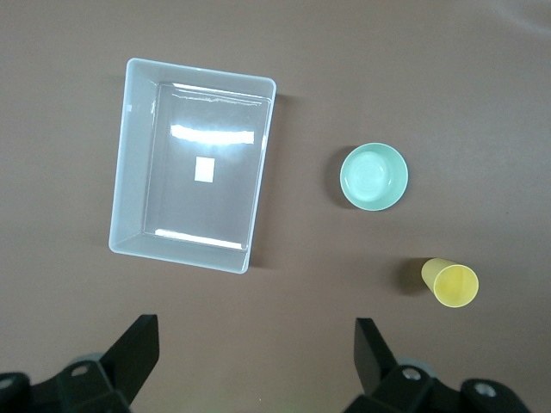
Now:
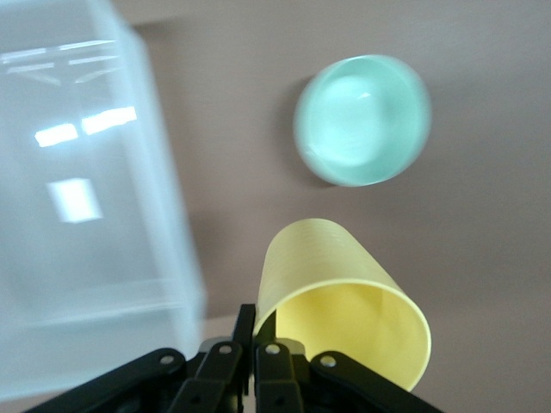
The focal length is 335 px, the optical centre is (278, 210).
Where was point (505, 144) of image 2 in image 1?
[454, 217]
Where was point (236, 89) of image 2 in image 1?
[312, 140]
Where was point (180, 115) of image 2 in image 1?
[278, 144]
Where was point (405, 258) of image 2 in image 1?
[378, 267]
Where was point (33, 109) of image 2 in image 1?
[206, 118]
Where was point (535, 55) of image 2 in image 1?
[478, 172]
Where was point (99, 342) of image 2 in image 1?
[188, 251]
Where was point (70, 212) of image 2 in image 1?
[199, 175]
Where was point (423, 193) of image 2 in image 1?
[399, 230]
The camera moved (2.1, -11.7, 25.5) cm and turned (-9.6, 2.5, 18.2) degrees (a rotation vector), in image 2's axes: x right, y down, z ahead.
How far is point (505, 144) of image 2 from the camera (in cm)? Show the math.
Match in image 1: (454, 217)
Lens distortion: small
With the camera's turn undone = (454, 217) rotated by (9.6, -2.5, -18.2) degrees = (424, 108)
Shift in x = 424 - 505 = -81 px
Pixels from centre = 424 - 278 = 146 px
Depth = (focal length * move right - pixels from centre * move ahead) / shift = (335 * 2.1 - 146 * 25.5) / (-81) = (703.5 - 3723) / (-81) = -3019.5 / (-81) = 37.3 cm
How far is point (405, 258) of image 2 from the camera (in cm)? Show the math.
Match in image 1: (378, 267)
Lens distortion: small
With the camera's turn undone = (378, 267) rotated by (9.6, -2.5, -18.2) degrees = (366, 180)
Shift in y = 180 - 258 = -78 px
Pixels from centre = 180 - 210 = -30 px
Depth = (focal length * move down - pixels from centre * move ahead) / shift = (335 * (-11.7) - (-30) * 25.5) / (-78) = (-3919.5 - (-765)) / (-78) = -3154.5 / (-78) = 40.4 cm
